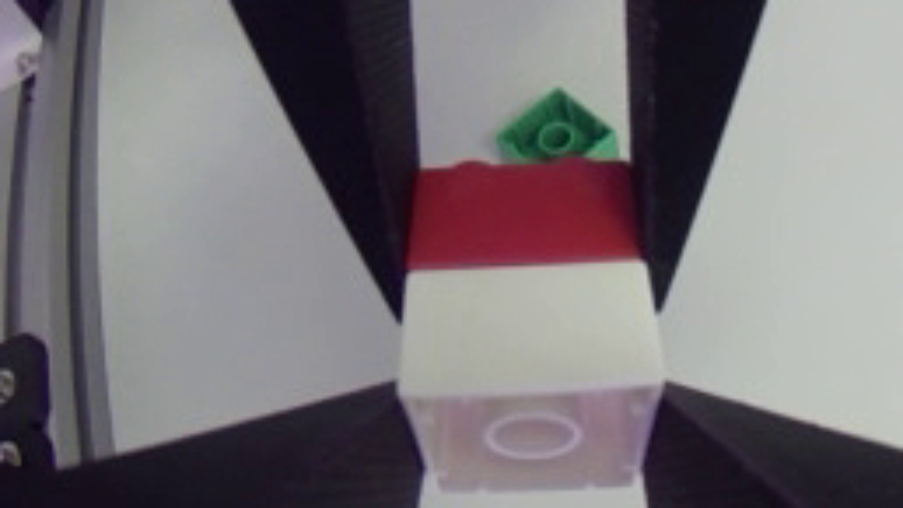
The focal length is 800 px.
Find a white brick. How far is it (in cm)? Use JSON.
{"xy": [530, 387], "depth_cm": 9.9}
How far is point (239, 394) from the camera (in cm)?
27.5
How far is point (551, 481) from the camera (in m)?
0.11
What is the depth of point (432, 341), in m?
0.10
